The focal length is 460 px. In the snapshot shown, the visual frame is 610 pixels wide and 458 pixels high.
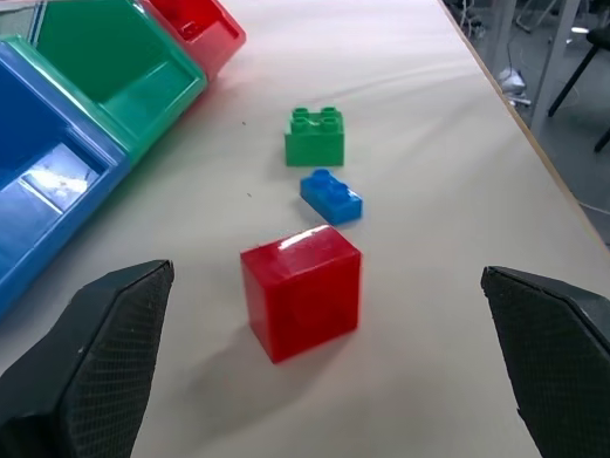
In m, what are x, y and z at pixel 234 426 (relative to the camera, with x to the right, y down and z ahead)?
(-0.020, 0.057, 0.129)

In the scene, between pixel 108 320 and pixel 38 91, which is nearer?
pixel 108 320

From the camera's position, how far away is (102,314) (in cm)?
6.9

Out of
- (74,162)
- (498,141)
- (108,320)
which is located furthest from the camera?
(498,141)

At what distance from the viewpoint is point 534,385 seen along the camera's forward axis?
0.082 m

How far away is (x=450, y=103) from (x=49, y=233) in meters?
0.278

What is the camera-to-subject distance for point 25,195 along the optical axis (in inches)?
6.33

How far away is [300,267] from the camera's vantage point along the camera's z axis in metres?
0.137

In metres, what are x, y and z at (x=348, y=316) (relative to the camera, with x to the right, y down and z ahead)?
(0.014, 0.029, 0.153)

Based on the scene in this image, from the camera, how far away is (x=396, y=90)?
364mm

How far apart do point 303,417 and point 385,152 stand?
0.596 feet

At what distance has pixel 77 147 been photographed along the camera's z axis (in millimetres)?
189

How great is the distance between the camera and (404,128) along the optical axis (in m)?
0.303

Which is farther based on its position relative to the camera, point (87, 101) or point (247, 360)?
point (87, 101)

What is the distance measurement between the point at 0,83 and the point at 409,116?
0.236 metres

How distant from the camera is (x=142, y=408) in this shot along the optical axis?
0.080m

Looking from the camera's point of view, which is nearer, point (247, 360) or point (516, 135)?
point (247, 360)

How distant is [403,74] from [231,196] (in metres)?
0.231

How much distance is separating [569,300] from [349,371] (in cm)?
8.1

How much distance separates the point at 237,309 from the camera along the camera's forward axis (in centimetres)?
16.9

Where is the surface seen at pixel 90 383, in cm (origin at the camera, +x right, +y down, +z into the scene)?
(-2.9, 2.1, 6.1)

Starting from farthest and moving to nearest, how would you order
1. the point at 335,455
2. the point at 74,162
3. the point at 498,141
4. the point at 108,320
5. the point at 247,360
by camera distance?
the point at 498,141 > the point at 74,162 > the point at 247,360 > the point at 335,455 > the point at 108,320

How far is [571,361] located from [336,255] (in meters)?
0.078
